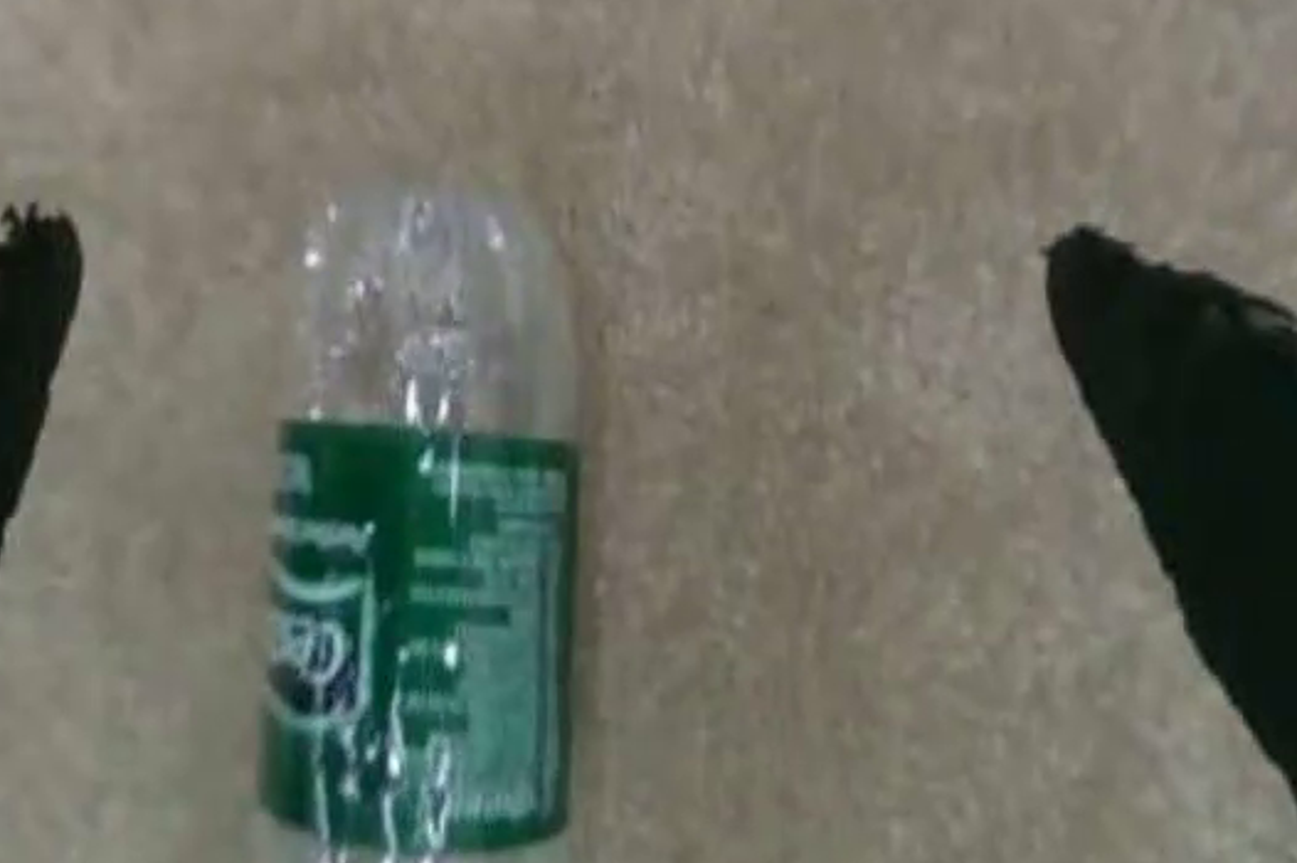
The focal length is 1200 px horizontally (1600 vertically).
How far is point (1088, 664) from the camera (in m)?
0.24
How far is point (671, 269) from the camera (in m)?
0.27
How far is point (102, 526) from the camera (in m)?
0.27
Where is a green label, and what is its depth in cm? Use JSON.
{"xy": [420, 565], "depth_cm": 20.2}
